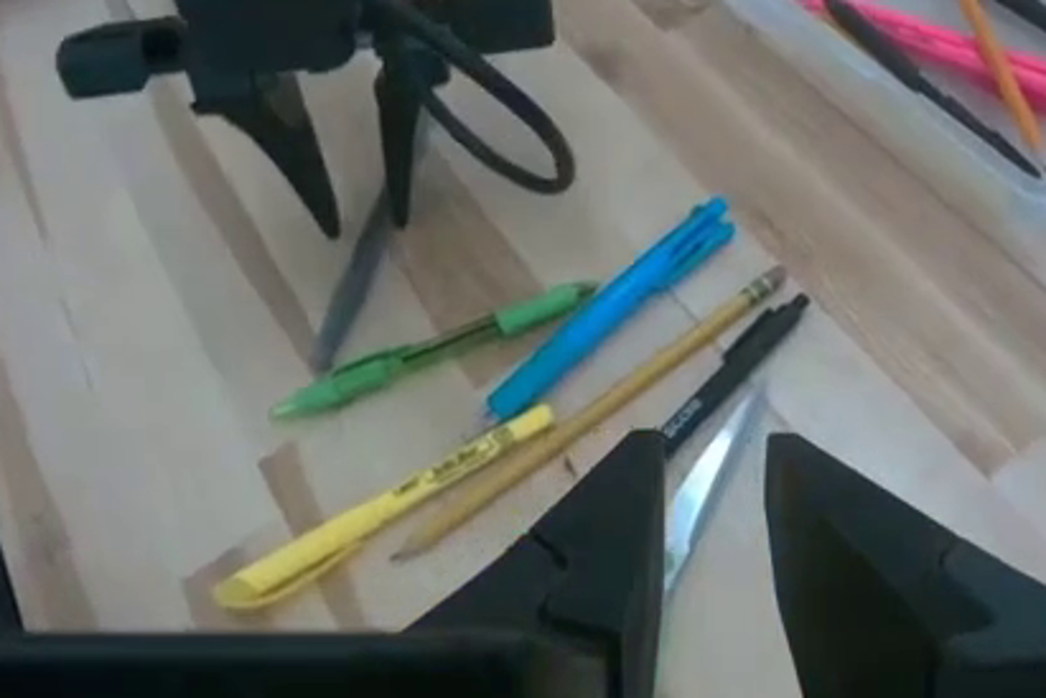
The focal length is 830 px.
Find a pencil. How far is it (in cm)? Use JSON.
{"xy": [523, 459], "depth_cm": 31.8}
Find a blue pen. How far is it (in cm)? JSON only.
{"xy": [698, 238], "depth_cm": 35.2}
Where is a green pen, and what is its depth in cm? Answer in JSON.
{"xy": [388, 365], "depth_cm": 33.8}
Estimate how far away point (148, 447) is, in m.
0.337
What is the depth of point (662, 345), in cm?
34.0
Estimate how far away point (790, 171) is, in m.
0.377
